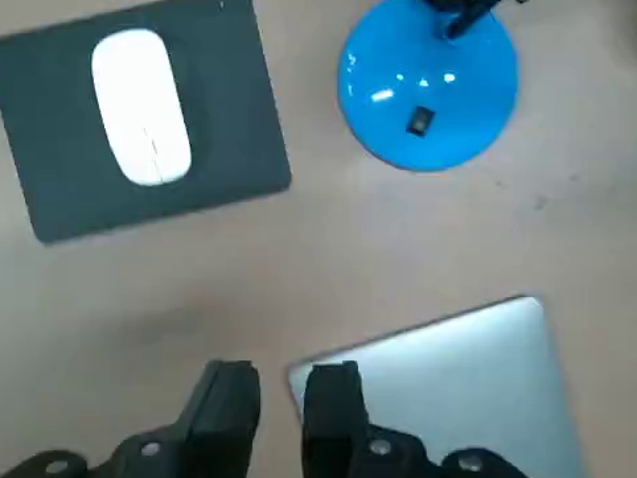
### How far is the surface at (628, 457) from where the picture was taken? Answer in centimetres. No need to be exact.
43

### For this image, determine the depth of the surface at (169, 242). Answer in centimetres. No need to be exact.
40

### Depth ordering question: the surface at (480, 404) in front of the surface at (315, 436) relative to the camera?
no

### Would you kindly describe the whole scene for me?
A light-coloured tabletop is seen from above, with a white computer mouse on a dark mat at the upper left and a glossy blue round base at the top. A flat silver object with rounded corners, which looks like a closed laptop, lies at the lower right. Two black gripper fingers reach in from the bottom edge.

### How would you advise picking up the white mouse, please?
Grip it gently by its sides.

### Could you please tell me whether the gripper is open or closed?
It is partly open.

### Please tell me the depth of the small dark switch at (418, 120) as seen from the camera. Answer in centimetres. No need to be exact.
36

